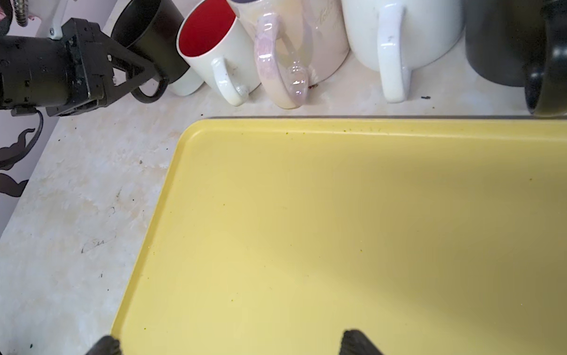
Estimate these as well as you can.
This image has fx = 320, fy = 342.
[request] Identify the one closer to the camera: the tray at (x=401, y=243) or the spot at (x=188, y=80).
1) the tray at (x=401, y=243)
2) the spot at (x=188, y=80)
[reply] 1
[request] What's the depth to the spot at (x=438, y=83)?
1) 29.0 cm
2) 119.0 cm
3) 58.7 cm
[reply] 1
[request] Could you figure out which of the spot at (x=226, y=291) and the spot at (x=108, y=244) is farther away?
1) the spot at (x=108, y=244)
2) the spot at (x=226, y=291)
[reply] 1
[request] How distant is the spot at (x=108, y=244) from the spot at (x=246, y=155)?
1) 21.8 cm
2) 12.5 cm
[reply] 1
[request] which is deeper the spot at (x=155, y=98) or the spot at (x=379, y=294)
1) the spot at (x=379, y=294)
2) the spot at (x=155, y=98)
[reply] 2
[request] What distance separates the spot at (x=246, y=155) from the camera?
1) 34.0 cm
2) 69.9 cm
3) 8.0 cm
4) 16.5 cm
[reply] 1
